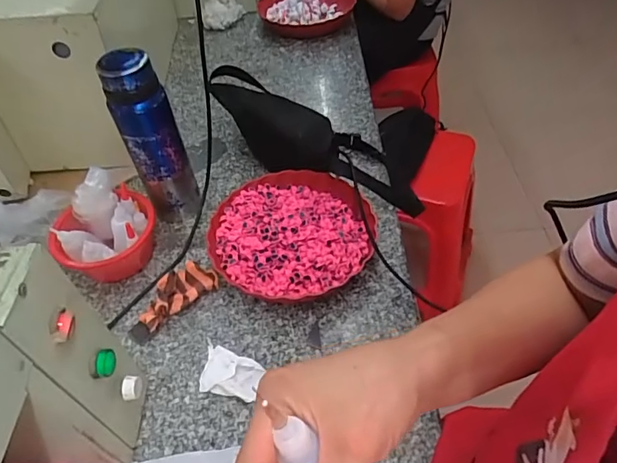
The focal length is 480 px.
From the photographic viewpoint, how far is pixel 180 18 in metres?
1.329

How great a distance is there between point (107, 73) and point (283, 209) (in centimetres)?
30.0

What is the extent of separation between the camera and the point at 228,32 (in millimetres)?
1210

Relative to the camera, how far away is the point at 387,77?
149.9 cm

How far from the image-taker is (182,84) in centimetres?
109.5

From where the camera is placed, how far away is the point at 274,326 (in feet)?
2.167

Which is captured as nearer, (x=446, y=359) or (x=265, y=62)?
(x=446, y=359)

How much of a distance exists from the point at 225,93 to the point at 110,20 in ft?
1.940

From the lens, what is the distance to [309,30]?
1121mm

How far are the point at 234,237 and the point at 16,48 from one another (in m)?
0.427

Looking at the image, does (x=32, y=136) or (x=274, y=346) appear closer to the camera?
(x=274, y=346)

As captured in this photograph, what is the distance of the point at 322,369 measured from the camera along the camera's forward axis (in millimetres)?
236

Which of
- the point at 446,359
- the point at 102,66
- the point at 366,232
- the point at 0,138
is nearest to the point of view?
the point at 446,359

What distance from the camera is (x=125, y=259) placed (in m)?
0.694

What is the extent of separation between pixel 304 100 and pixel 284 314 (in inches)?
20.21

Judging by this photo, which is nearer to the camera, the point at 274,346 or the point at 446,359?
the point at 446,359

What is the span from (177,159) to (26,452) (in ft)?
1.375

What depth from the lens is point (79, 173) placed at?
0.911m

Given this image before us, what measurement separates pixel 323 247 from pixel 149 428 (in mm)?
321

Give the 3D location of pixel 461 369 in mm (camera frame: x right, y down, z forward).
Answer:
(87, 78, 275)

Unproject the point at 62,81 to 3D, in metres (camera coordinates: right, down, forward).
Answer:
(-0.400, -0.244, 0.781)

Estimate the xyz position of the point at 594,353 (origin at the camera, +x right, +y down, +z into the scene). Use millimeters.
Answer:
(143, 61, 241)

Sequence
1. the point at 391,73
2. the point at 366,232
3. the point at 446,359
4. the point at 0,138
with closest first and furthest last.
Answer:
1. the point at 446,359
2. the point at 366,232
3. the point at 0,138
4. the point at 391,73
